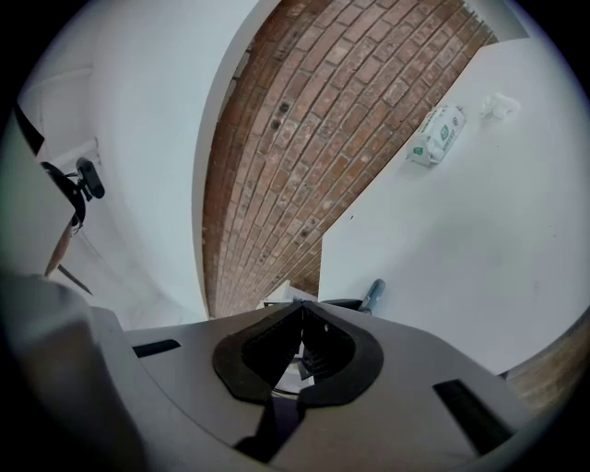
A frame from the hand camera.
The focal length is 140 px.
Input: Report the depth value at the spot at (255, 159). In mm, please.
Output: 529
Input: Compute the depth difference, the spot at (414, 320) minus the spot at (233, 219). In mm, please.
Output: -605
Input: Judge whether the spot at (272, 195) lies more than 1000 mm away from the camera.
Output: No
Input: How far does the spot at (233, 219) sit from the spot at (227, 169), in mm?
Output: 296
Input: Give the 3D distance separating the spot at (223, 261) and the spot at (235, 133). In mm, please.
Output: 965
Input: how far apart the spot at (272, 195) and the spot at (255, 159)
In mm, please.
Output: 180
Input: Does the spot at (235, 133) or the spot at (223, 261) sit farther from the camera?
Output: spot at (223, 261)
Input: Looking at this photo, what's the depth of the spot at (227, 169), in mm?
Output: 574
